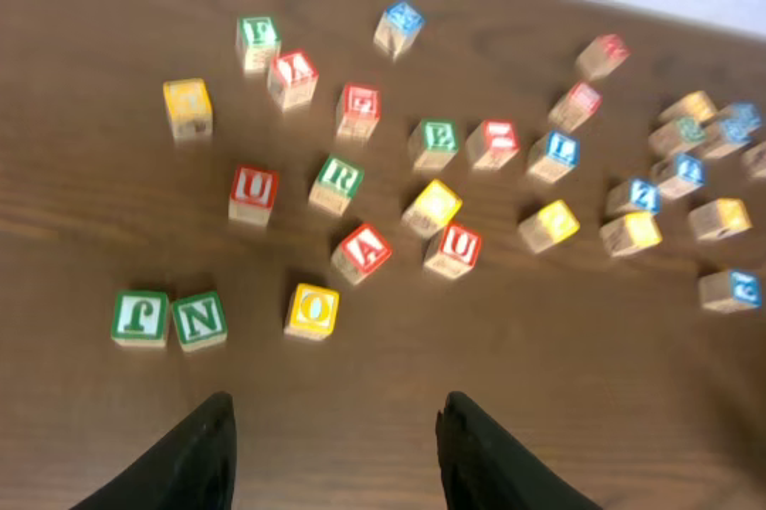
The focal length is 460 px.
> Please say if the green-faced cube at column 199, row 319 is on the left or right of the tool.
left
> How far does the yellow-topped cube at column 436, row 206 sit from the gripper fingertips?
286 mm
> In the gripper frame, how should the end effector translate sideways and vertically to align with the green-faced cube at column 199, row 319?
84 mm left / 92 mm down
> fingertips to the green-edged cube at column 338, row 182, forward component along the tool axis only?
265 mm
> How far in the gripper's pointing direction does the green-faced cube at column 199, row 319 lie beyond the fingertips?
172 mm
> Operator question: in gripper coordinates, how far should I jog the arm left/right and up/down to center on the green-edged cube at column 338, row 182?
4 mm right / 31 mm down
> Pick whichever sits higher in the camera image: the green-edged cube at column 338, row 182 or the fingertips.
the green-edged cube at column 338, row 182
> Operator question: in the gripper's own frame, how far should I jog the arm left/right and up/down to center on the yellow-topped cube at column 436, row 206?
80 mm right / 52 mm down
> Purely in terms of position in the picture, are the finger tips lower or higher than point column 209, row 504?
higher
